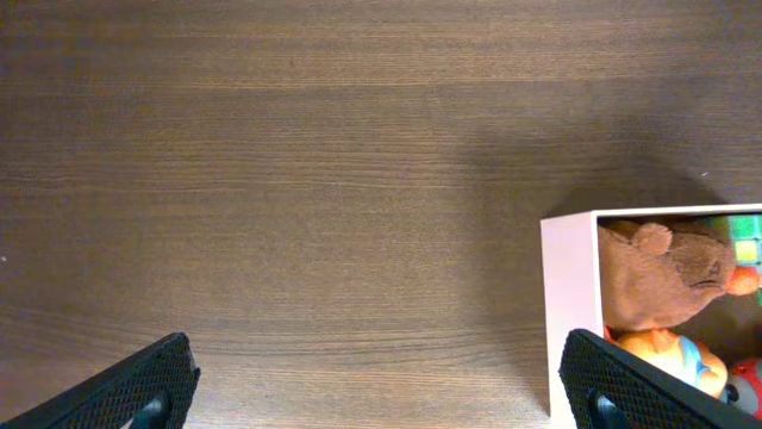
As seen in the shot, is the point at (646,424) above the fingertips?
no
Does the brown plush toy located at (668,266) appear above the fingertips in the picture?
yes
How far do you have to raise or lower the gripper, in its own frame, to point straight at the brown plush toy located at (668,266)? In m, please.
down by 0.084 m
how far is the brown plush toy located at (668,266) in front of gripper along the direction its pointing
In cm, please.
16.4 cm
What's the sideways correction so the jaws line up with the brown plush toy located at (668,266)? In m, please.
right by 0.208 m
